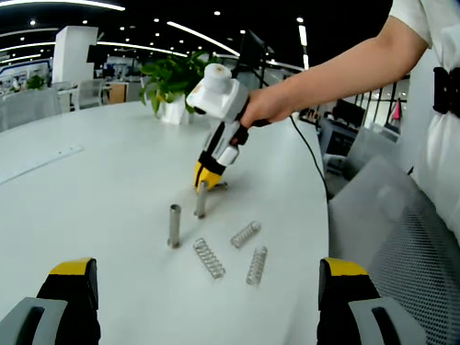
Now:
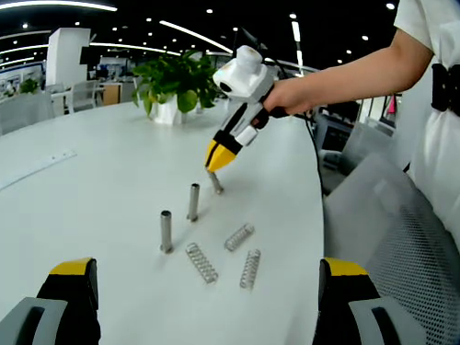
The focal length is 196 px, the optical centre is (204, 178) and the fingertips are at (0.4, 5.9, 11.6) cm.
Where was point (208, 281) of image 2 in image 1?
[215, 277]
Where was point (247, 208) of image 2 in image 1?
[253, 207]
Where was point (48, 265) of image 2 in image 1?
[50, 264]
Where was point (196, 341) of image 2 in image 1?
[201, 338]
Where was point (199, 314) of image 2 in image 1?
[204, 309]
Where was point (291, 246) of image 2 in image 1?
[296, 244]
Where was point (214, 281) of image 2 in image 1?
[221, 277]
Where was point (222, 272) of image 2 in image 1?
[228, 268]
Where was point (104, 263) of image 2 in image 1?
[107, 260]
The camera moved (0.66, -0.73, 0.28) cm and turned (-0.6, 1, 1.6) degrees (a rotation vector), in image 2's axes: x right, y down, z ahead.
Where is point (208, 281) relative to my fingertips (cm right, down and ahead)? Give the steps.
In image 1: (215, 277)
Lens distortion: too large to triangulate
Estimated depth: about 19.2 cm
Right of the camera: about 0.5 cm
Down from the camera: about 11.3 cm
From the fingertips = (right, down, depth) - fingertips = (0.5, 11.3, 19.2) - (0.4, 5.9, 11.6) = (0.1, 5.4, 7.6) cm
Between the fingers? no
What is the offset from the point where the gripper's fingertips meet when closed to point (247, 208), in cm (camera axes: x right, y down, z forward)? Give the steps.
In image 1: (253, 207)
Lens distortion: small
Without the rotation = (253, 207) rotated by (0.6, -1, -1.6) degrees = (250, 203)
Disparity in y = 203 - 208 = -5 px, too small to triangulate
Estimated depth: about 31.9 cm
Right of the camera: about 7.3 cm
Down from the camera: about 5.0 cm
From the fingertips = (right, down, depth) - fingertips = (7.3, 5.0, 31.9) - (0.4, 5.9, 11.6) = (6.9, -0.9, 20.3) cm
Between the fingers? no
